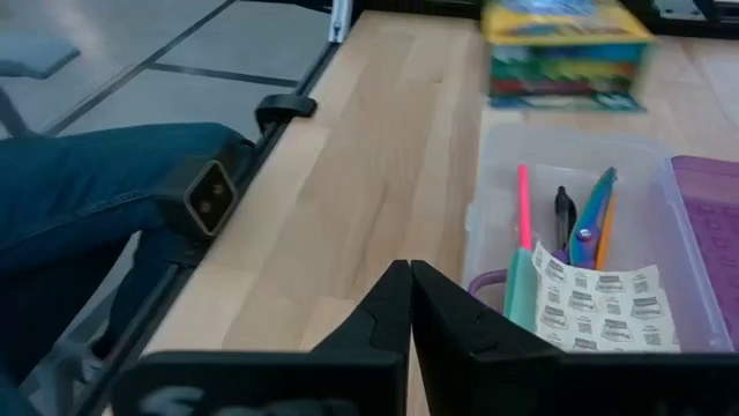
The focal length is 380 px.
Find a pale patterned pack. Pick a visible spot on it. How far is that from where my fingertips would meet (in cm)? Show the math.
Where the fingertips would meet: pixel (407, 273), depth ≈ 10.9 cm
Pale patterned pack: pixel (601, 311), depth ≈ 19.5 cm
Forward = object depth - fingertip depth = 19.5 - 10.9 = 8.6 cm
Right of the fingertips ≈ 11.0 cm
Down from the fingertips ≈ 3.5 cm
Distance = √(forward² + right² + down²) = √(8.6² + 11.0² + 3.5²) = 14.4 cm
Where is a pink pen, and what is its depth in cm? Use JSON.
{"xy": [524, 208], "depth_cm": 28.7}
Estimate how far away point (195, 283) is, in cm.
25.8
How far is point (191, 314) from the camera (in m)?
0.242
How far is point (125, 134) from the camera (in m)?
0.627
